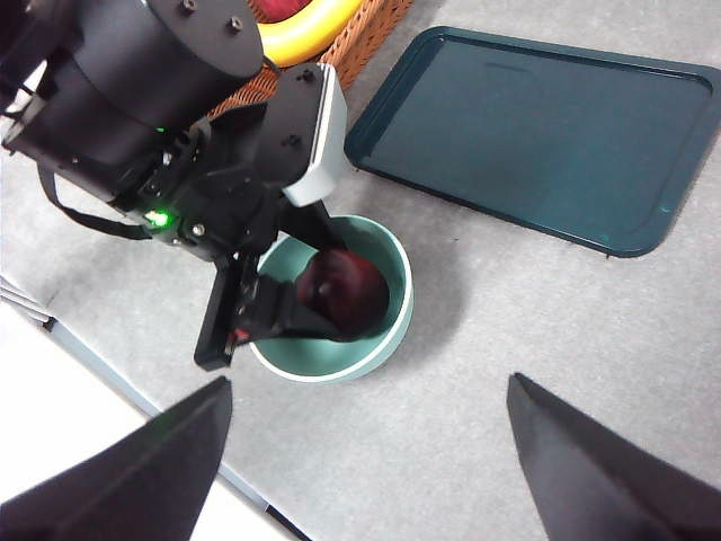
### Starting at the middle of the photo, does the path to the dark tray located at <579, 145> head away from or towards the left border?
away from

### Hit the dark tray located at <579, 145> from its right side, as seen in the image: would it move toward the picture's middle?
yes

